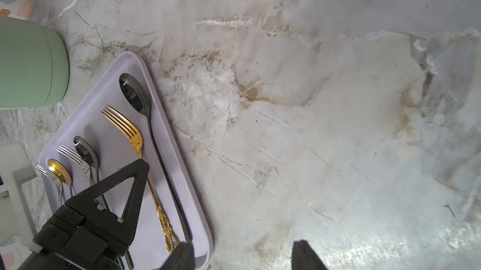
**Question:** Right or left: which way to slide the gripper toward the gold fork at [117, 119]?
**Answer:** It's left for the gold fork at [117, 119].

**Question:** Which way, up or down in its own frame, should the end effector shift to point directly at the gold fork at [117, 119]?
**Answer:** The gripper should go down.

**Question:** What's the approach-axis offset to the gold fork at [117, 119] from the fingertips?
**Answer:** About 21.8 cm along the axis.

